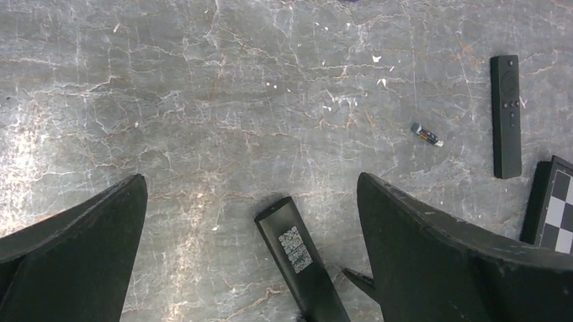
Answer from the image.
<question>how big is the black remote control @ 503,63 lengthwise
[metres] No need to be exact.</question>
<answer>0.15 metres</answer>
